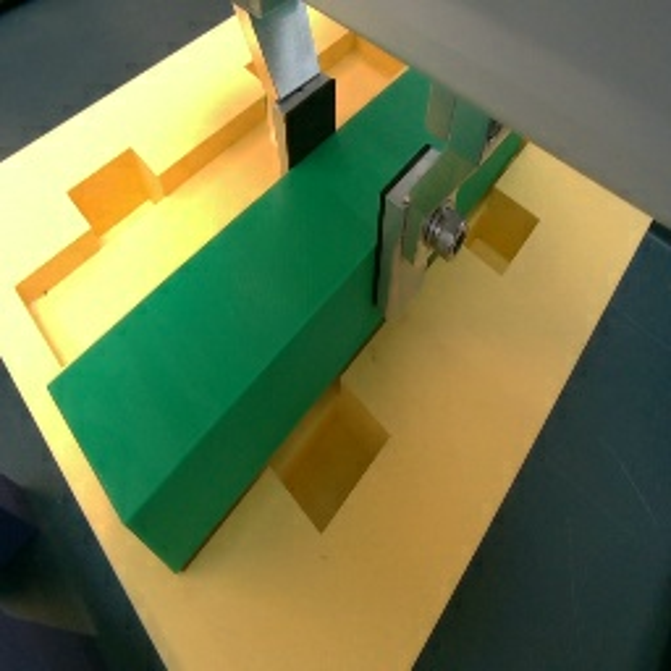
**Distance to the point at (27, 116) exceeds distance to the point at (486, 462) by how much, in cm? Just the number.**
16

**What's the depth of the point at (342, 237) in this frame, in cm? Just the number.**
12

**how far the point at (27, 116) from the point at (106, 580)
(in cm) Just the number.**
26

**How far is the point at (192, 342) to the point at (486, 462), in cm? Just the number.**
9

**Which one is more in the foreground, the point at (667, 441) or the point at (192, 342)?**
point at (192, 342)

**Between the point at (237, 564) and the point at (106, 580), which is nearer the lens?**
point at (237, 564)

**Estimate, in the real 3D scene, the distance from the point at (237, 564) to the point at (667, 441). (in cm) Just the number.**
20

